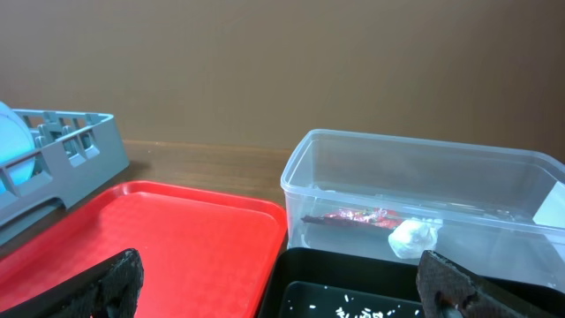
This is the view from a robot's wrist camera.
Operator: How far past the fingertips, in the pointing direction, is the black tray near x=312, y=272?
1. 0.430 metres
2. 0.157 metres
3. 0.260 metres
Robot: 2
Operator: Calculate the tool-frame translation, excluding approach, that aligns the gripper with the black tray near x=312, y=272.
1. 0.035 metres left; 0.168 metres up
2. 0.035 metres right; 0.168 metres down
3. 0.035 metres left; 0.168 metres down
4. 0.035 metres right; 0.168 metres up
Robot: 2
